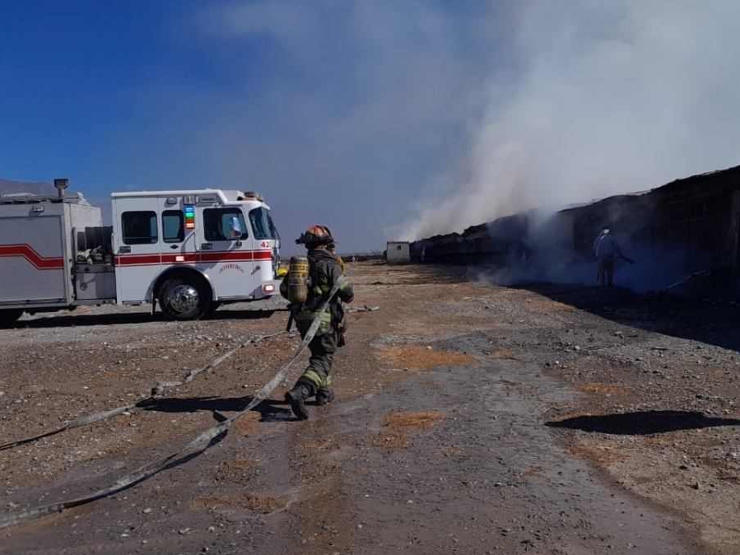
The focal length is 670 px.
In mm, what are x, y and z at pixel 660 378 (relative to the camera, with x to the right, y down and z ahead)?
(3136, 1090, 7095)

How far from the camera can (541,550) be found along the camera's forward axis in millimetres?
3181

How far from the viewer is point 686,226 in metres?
16.9

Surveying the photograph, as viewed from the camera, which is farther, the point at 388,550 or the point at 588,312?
the point at 588,312

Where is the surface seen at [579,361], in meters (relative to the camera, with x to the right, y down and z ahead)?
(2.65, 1.07, 8.37)

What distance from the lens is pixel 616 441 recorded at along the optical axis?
4860 millimetres

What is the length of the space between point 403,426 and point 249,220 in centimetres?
894

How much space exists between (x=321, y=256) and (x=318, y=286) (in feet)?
1.00

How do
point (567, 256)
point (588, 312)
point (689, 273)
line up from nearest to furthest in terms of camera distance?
point (588, 312)
point (689, 273)
point (567, 256)

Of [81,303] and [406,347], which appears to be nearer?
[406,347]

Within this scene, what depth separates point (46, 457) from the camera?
5.27 metres

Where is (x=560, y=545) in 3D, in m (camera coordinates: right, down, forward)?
(0.93, 1.30, 3.22)

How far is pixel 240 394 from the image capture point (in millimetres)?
7159

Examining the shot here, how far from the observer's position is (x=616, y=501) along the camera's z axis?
12.3 ft

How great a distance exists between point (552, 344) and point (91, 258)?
30.8 feet

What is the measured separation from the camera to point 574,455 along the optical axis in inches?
181

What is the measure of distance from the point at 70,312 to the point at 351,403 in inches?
546

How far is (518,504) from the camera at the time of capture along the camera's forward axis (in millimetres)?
3757

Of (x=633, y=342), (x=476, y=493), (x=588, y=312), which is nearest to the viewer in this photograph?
(x=476, y=493)

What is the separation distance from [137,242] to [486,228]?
81.1ft

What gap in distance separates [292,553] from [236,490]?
1.08m

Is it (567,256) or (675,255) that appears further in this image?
(567,256)

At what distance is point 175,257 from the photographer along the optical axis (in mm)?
13674
